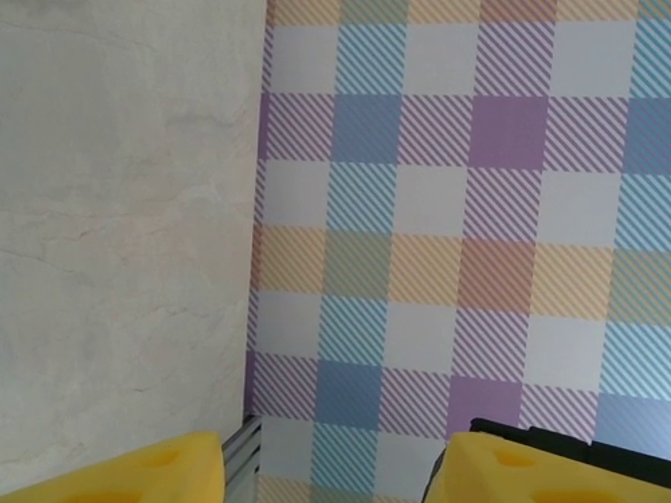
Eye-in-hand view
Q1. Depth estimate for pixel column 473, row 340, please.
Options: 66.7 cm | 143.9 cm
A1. 66.7 cm

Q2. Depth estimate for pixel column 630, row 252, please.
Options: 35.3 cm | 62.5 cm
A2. 62.5 cm

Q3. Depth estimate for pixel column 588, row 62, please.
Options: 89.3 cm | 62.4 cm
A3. 62.4 cm

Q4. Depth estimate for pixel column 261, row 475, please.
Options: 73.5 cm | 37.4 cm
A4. 73.5 cm

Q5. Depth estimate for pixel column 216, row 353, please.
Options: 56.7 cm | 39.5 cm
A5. 56.7 cm

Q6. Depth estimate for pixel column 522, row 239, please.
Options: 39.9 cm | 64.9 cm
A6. 64.9 cm

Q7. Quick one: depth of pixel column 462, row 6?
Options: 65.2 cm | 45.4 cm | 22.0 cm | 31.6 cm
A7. 65.2 cm

